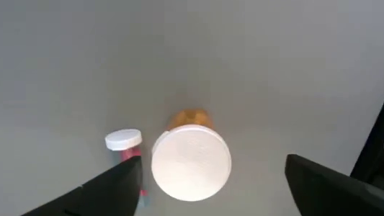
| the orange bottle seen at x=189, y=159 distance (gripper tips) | 26 millimetres |
